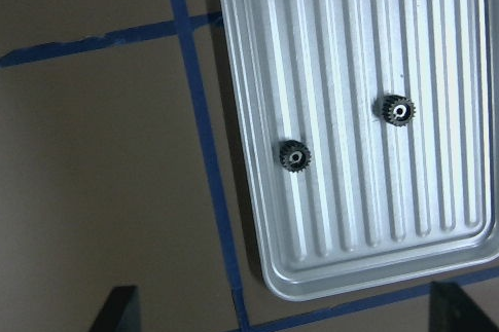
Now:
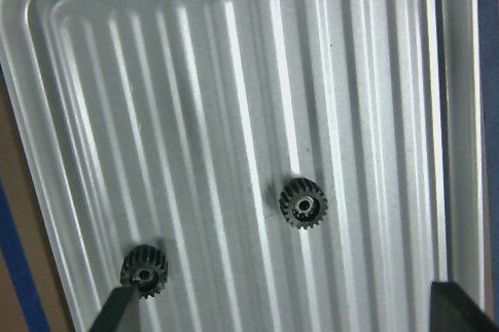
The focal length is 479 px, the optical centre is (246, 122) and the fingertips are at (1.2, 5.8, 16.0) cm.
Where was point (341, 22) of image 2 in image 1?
out of view
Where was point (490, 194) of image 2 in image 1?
out of view
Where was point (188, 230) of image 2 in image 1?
[321, 130]
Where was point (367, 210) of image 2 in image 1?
[438, 117]
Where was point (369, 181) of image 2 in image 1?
[440, 98]
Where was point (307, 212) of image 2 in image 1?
[402, 115]
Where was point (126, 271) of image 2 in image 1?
[284, 155]
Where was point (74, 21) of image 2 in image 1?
out of view
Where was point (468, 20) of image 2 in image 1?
out of view
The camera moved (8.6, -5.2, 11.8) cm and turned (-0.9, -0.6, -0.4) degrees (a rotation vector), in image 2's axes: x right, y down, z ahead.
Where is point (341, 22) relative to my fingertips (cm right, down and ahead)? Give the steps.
In image 1: out of view, so can't triangulate
Depth ≈ 21.3 cm
Right of the camera = (x - centre x) · depth / focal length = (341 - 246) · 21.3 / 479 = 4.2 cm
Down from the camera = (y - centre y) · depth / focal length = (22 - 122) · 21.3 / 479 = -4.4 cm
From the fingertips = (right, down, depth) - fingertips = (4.2, -4.4, 21.3) - (1.2, 5.8, 16.0) = (3.0, -10.2, 5.3) cm
Would closing now pinch that exact spot? no
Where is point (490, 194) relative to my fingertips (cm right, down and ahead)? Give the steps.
In image 1: out of view, so can't triangulate
Depth ≈ 24.4 cm
Right of the camera = (x - centre x) · depth / focal length = (490 - 246) · 24.4 / 479 = 12.4 cm
Down from the camera = (y - centre y) · depth / focal length = (194 - 122) · 24.4 / 479 = 3.7 cm
From the fingertips = (right, down, depth) - fingertips = (12.4, 3.7, 24.4) - (1.2, 5.8, 16.0) = (11.2, -2.1, 8.4) cm
Would closing now pinch that exact spot? no
